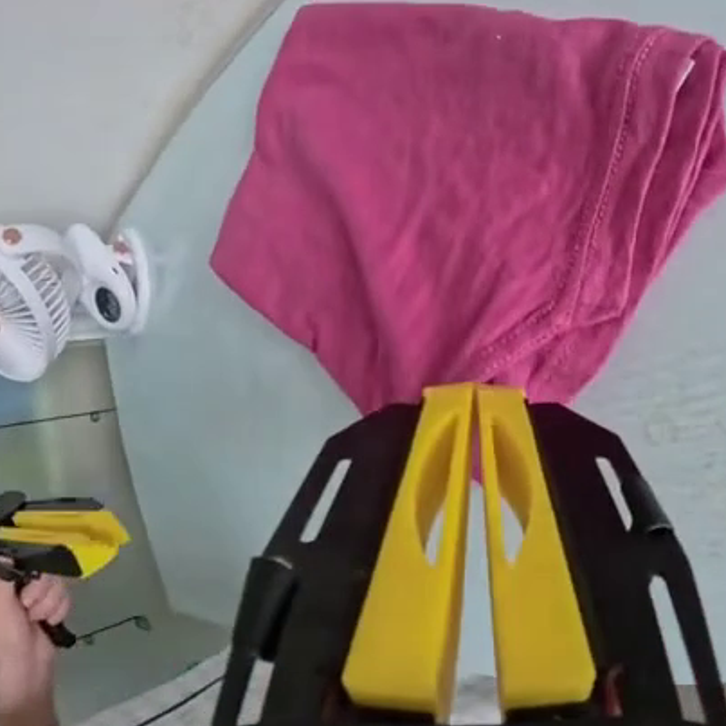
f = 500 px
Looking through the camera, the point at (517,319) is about 10 inches away.
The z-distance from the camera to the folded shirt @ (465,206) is 11 inches.
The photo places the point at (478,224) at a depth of 11 inches.
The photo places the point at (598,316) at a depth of 9 inches.
